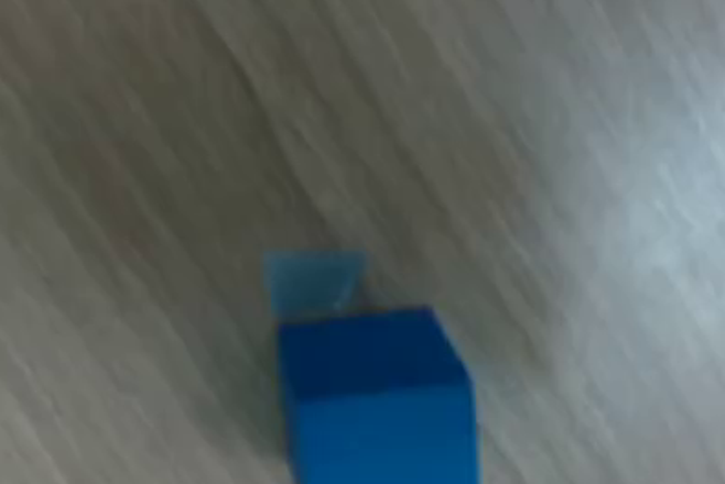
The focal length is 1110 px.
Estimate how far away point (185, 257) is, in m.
0.176
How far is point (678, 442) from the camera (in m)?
0.189
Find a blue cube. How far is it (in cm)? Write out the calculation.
Location: (378, 389)
Endpoints: (290, 444), (474, 423)
Size in pixels = sqrt((474 - 290)^2 + (444 - 423)^2) = 185 px
True size ≈ 2.6 cm
Distance = focal length * true size / size in pixels = 1110 * 2.6 / 185 = 15.6 cm
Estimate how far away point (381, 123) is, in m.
0.172
